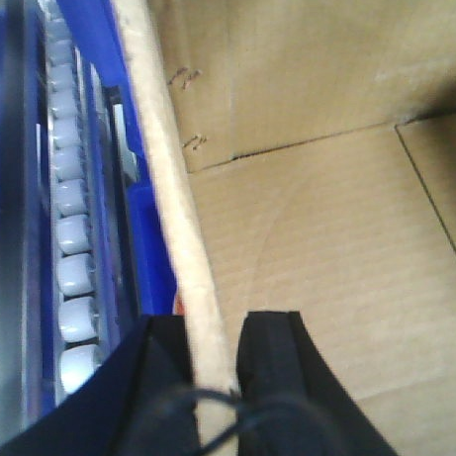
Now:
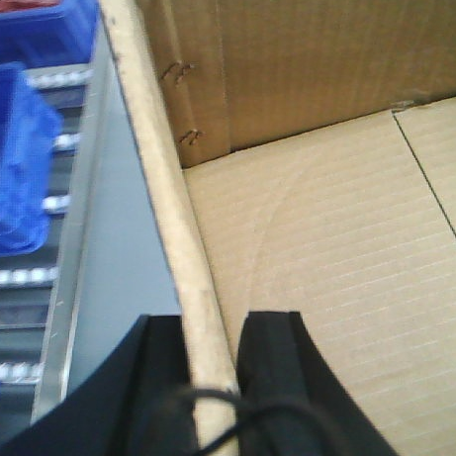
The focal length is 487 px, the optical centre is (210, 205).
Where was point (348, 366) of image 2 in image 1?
[352, 377]
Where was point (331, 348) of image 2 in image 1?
[335, 359]
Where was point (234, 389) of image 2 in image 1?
on the gripper
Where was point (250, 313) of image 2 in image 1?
on the gripper
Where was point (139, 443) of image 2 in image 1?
on the gripper
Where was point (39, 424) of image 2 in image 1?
on the gripper
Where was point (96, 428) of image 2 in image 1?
on the gripper
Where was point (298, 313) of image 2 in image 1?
on the gripper
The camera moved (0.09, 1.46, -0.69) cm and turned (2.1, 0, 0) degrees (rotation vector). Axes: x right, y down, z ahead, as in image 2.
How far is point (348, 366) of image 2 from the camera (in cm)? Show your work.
Match in image 1: (352, 377)
Lens distortion: small
With the camera's turn undone = (352, 377) rotated by (-2.1, 0, 0) degrees = (354, 397)
Disparity in y = 397 - 366 = 31 px
Pixels from centre = 397 - 205 = 192 px
Depth = (focal length * move down - pixels from centre * move ahead) / disparity = (487 * 1.46 - 192 * (-0.69)) / 31 = (711.02 - (-132.48)) / 31 = 843.5 / 31 = 27.2 cm
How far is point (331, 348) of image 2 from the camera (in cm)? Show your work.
Match in image 1: (335, 359)
Lens distortion: small
With the camera's turn undone = (335, 359) rotated by (-2.1, 0, 0) degrees = (337, 379)
Disparity in y = 379 - 348 = 31 px
Pixels from centre = 379 - 205 = 174 px
Depth = (focal length * move down - pixels from centre * move ahead) / disparity = (487 * 1.46 - 174 * (-0.69)) / 31 = (711.02 - (-120.06)) / 31 = 831.08 / 31 = 26.8 cm
